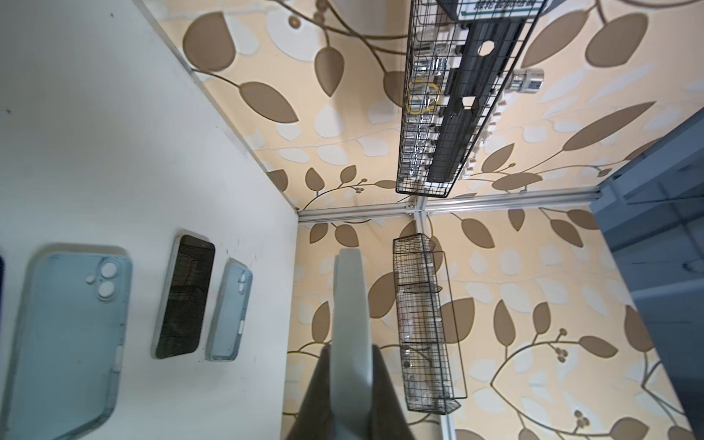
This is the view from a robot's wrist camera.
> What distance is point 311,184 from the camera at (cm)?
around 72.6 centimetres
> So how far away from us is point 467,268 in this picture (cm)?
around 74.5 centimetres
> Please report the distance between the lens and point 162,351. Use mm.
around 298 millimetres
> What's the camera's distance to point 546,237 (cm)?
around 75.0 centimetres
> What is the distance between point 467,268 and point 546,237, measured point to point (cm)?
around 25.9 centimetres
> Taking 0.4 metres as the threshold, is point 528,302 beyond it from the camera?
yes
